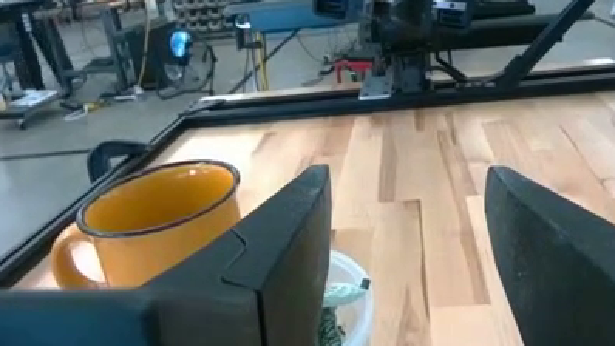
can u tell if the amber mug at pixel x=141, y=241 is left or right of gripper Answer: left
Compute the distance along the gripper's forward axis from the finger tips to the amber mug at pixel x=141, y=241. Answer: approximately 125mm
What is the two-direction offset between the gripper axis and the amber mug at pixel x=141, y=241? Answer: left 129mm, down 105mm
